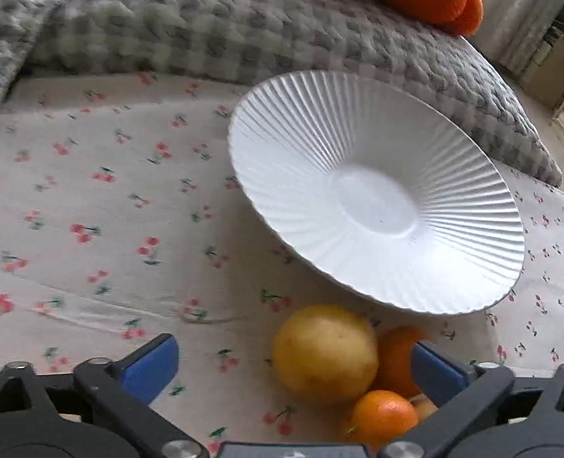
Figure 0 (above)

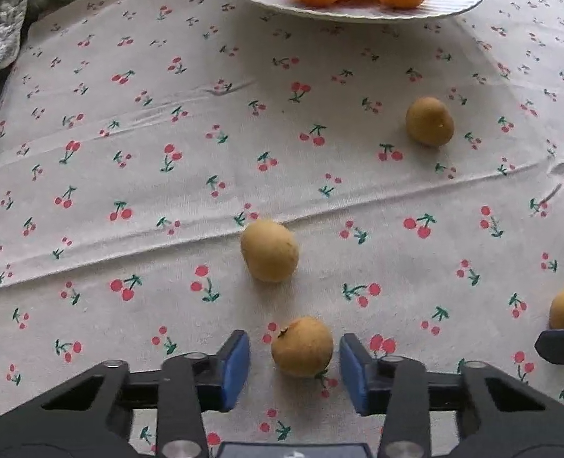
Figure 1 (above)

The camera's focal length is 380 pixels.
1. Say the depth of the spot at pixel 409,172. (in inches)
7.7 inches
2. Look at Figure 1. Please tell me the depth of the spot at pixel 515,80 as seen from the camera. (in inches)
8.8 inches
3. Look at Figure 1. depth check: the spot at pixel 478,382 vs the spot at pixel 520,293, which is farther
The spot at pixel 520,293
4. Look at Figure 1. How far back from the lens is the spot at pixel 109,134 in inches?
8.6 inches
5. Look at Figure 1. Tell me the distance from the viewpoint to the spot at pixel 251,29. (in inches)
9.8 inches
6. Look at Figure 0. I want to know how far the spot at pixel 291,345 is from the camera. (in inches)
6.3 inches
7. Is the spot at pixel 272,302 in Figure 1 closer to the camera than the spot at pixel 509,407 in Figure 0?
No
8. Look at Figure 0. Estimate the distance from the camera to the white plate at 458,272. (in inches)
8.3 inches
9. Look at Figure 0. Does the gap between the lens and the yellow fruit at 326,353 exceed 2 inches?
Yes
